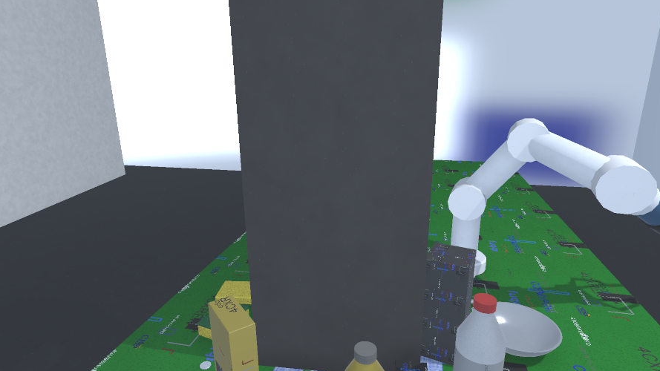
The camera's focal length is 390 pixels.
Is the bottle at (480,339) in excess of 0.2 m from the lens?
Answer:
yes
Give me the range from the camera to the box at (446,299). Report lengths in meters.
Answer:
~0.659 m
Please tell me the depth of the bowl at (527,330) as seen from the camera. Report lengths in meters.
Answer:
~0.768 m
From the camera's point of view, is point (363,231) or point (555,228) farther away?
Answer:
point (555,228)
Which is at a greater distance from the camera, point (575,159) or point (393,198)?
Answer:
point (575,159)
Given 0.3 m, is point (283,155) nearer the camera than that?
Answer:
no
Find out if point (407,306) is farther than 1.5 m from the camera
Answer:
no
